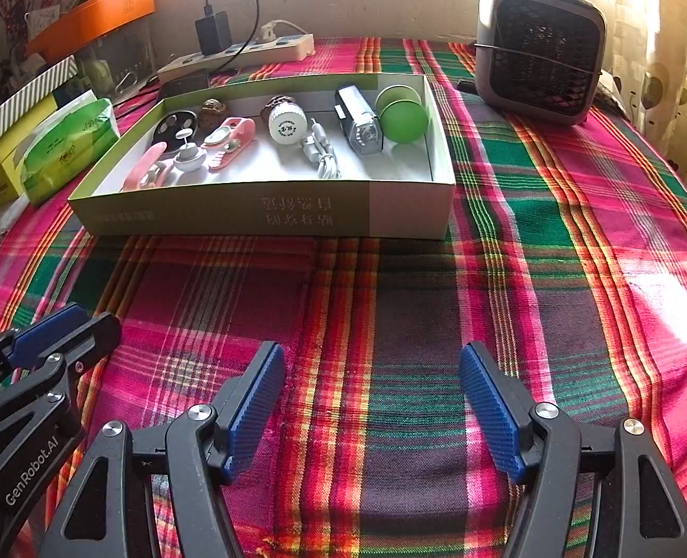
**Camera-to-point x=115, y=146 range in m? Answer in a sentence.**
Point x=115, y=146 appears at a camera distance of 0.192 meters.

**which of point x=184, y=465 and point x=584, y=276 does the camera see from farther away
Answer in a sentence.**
Comparing point x=184, y=465 with point x=584, y=276, the object at greater depth is point x=584, y=276.

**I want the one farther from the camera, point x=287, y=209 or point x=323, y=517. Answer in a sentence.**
Of the pair point x=287, y=209 and point x=323, y=517, the one farther out is point x=287, y=209.

